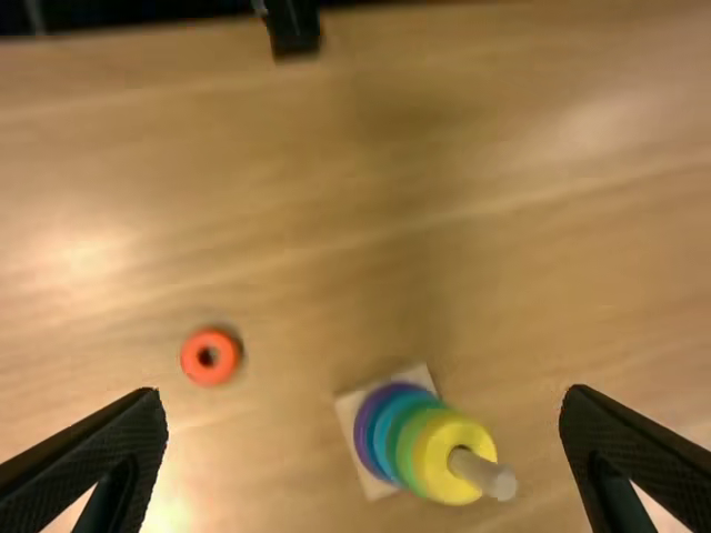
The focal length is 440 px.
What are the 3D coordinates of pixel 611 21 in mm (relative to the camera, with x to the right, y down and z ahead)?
(309, -297, 526)

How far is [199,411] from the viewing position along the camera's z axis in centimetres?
34.3

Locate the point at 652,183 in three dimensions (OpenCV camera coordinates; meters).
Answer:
(0.334, -0.092, 0.489)

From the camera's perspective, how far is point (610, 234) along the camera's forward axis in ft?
1.518

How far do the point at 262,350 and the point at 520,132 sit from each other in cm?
34.6

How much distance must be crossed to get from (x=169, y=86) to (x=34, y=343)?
0.796ft

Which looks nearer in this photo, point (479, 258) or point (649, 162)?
point (479, 258)

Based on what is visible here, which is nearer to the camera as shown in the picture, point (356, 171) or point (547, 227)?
point (356, 171)

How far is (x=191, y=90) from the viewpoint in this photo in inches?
15.49

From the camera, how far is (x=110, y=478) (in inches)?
2.59

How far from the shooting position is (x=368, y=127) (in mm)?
425

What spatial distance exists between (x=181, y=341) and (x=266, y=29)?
305 mm

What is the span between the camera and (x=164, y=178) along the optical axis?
1.224 feet

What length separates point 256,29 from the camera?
0.419 m

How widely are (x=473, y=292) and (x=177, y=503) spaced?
0.305 meters

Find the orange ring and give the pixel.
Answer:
[209,355]

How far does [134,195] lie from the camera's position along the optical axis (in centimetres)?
36.5

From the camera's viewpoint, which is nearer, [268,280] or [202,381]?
[202,381]
